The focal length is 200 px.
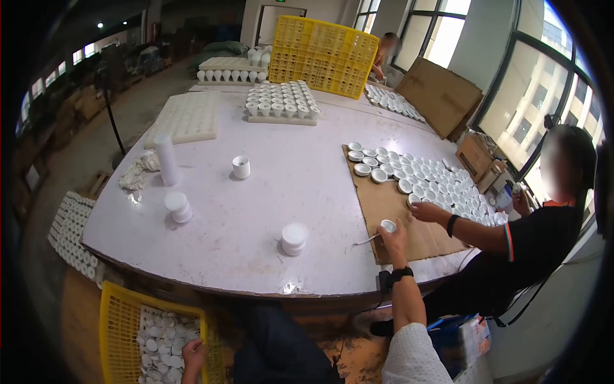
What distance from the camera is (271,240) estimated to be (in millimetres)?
535

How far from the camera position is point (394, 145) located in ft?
3.619

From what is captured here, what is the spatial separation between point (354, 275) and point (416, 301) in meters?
0.201

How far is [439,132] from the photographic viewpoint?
1.534m

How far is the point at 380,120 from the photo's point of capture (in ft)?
4.422

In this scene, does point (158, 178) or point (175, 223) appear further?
point (158, 178)

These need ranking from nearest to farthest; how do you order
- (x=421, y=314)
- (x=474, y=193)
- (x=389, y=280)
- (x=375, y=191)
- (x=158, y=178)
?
(x=421, y=314) → (x=389, y=280) → (x=158, y=178) → (x=375, y=191) → (x=474, y=193)

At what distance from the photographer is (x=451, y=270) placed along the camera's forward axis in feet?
1.921

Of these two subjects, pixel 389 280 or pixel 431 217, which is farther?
pixel 431 217

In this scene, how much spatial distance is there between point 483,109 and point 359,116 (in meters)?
1.373

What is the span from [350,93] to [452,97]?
3.717 feet

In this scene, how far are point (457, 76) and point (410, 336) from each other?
2.271 meters

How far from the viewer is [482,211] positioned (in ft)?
2.870

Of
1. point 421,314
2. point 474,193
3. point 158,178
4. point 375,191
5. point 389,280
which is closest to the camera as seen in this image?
point 421,314

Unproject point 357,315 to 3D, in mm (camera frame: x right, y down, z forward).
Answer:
(300, 817, 1056)

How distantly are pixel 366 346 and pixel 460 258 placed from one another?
0.833m

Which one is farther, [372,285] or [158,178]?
[158,178]

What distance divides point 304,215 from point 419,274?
17.87 inches

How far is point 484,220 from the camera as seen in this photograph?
81.1 centimetres

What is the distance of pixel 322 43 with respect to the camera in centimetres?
122.7

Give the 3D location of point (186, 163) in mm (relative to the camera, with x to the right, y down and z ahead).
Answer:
(-476, -97, 638)

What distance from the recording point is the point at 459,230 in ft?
1.534

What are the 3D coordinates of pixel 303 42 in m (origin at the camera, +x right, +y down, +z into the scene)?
(-0.060, -1.125, 1.208)
